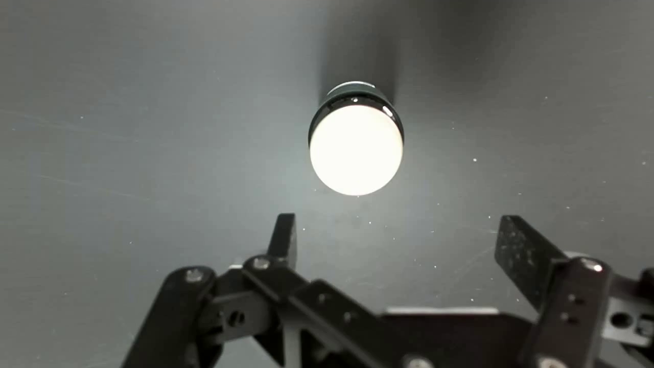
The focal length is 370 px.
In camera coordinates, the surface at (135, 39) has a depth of 31.2 centimeters.
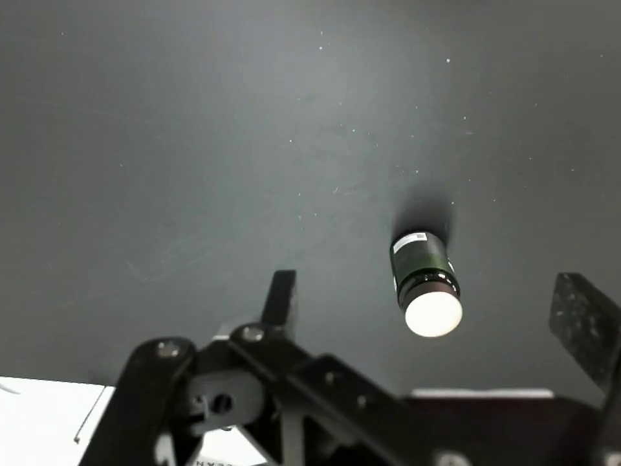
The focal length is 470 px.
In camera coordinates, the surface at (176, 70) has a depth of 46.0 centimeters.
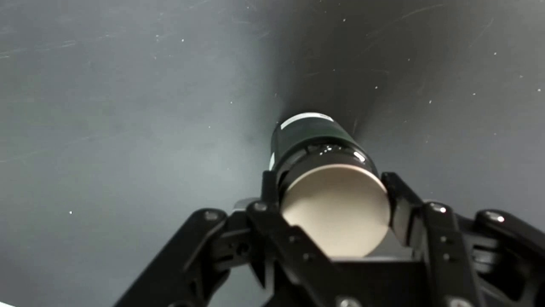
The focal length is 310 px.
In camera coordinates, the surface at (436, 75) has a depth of 23.9 centimeters.
